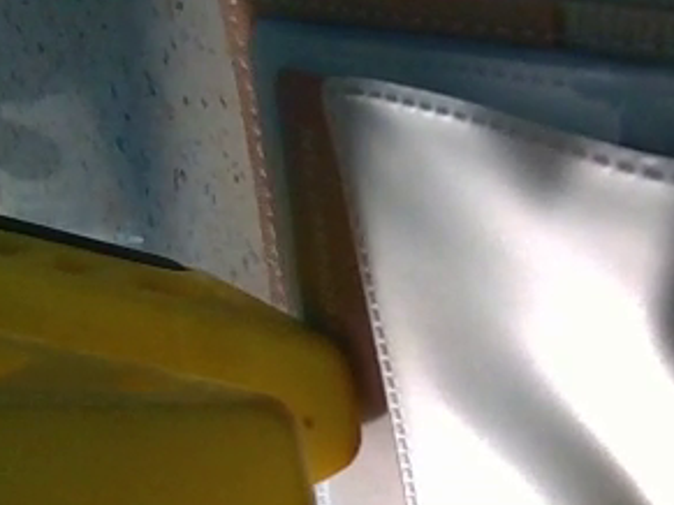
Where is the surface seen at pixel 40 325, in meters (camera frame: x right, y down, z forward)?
(-0.035, 0.009, 0.115)

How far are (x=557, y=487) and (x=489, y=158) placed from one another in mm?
34

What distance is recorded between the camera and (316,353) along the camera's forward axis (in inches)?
4.42

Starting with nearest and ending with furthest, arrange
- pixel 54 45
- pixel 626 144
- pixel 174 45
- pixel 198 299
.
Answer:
pixel 626 144 < pixel 198 299 < pixel 174 45 < pixel 54 45

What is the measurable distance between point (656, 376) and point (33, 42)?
7.26 inches

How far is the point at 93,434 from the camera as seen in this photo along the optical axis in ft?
0.244

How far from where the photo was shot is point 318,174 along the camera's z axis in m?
0.111

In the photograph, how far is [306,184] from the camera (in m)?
0.114

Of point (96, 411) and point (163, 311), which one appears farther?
point (163, 311)

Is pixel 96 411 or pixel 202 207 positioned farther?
pixel 202 207

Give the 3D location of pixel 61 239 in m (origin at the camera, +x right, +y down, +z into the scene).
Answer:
(-0.038, -0.001, 0.137)

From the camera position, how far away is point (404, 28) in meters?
0.098

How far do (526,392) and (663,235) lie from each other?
0.026 m

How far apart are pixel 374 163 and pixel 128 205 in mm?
116

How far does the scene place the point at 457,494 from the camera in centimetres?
10.4

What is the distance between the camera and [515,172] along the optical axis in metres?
0.079

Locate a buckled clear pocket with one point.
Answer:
[568,425]

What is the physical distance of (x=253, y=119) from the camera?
137mm
